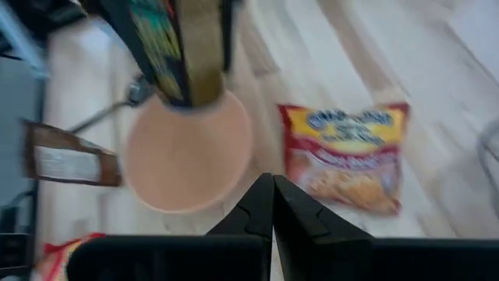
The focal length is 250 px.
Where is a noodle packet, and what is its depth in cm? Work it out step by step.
Position in the image: (341, 147)
Edge pixels: (285, 160), (399, 158)
Span in pixels = √((399 - 285)² + (160 - 158)²) = 114 px
Physical span ≈ 11.6 cm
Distance = focal length × physical span / span in pixels = 250 × 11.6 / 114 = 25.4 cm
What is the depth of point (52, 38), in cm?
51.3
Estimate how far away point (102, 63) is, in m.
0.454
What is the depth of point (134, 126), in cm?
29.4
